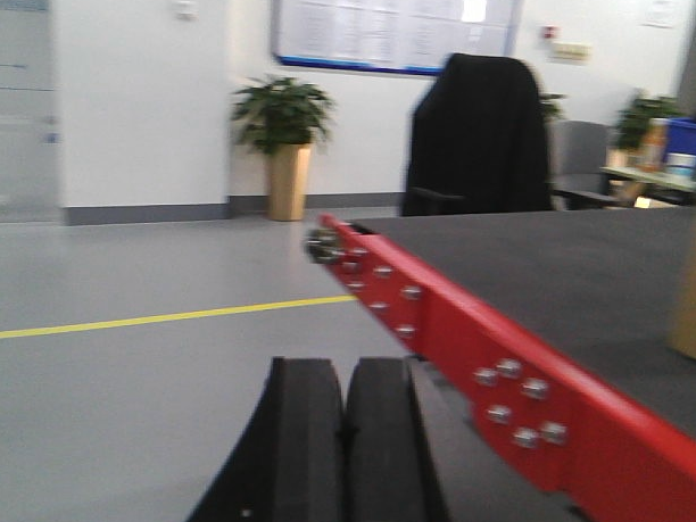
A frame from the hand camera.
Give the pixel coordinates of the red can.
no red can in view
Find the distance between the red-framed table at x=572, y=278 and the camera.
approx. 76.4 centimeters
